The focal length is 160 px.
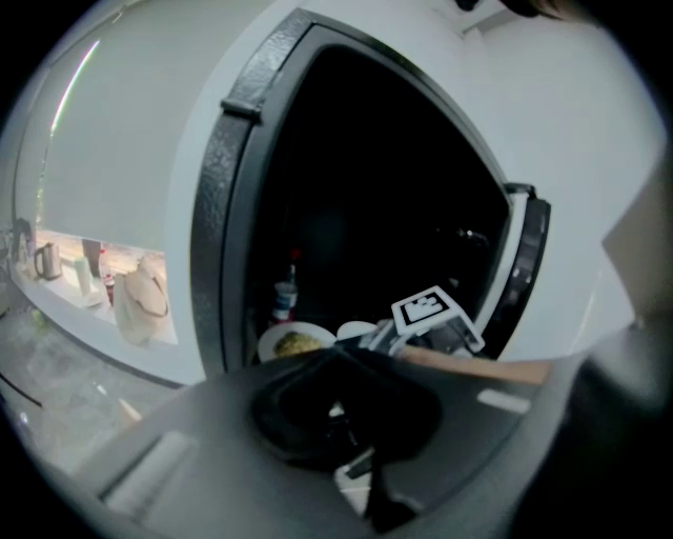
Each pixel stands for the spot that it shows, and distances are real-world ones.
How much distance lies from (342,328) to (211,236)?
0.322 meters

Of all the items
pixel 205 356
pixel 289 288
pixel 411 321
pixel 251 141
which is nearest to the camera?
pixel 251 141

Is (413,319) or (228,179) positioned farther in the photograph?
(413,319)

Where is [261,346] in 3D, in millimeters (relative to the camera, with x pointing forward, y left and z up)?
(225, 123, -125)

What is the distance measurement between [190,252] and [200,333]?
0.053 metres

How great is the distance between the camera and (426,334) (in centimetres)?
13.5

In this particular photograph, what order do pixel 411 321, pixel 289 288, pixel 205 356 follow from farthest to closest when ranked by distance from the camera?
pixel 289 288
pixel 411 321
pixel 205 356

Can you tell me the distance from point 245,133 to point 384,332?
0.189m

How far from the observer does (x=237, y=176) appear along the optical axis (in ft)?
0.206

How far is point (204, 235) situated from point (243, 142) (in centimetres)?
5.0

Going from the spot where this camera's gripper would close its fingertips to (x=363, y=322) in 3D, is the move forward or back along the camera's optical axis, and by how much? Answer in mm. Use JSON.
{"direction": "forward", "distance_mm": 263}

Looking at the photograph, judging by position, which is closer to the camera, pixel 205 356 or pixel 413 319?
pixel 205 356

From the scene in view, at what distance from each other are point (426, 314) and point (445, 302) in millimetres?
25

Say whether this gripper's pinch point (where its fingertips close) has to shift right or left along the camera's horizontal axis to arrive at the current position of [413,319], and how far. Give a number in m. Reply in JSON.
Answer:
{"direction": "right", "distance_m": 0.070}

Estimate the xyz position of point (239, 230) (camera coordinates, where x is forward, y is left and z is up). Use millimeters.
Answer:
(71, 50, 20)

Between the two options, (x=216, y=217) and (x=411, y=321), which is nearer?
(x=216, y=217)

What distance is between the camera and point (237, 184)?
6.4cm

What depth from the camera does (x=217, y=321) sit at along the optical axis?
0.263 ft

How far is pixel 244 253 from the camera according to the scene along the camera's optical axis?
0.075 m

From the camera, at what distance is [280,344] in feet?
0.807

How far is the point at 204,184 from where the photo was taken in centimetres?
5.9

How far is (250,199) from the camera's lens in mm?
69

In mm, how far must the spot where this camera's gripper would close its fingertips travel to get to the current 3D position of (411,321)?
77

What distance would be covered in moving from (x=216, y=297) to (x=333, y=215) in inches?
13.54

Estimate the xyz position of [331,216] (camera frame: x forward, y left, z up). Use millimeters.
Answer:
(379, 16, 131)

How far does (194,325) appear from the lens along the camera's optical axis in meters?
0.076

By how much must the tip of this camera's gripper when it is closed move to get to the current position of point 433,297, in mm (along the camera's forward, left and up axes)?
(55, -102, 21)
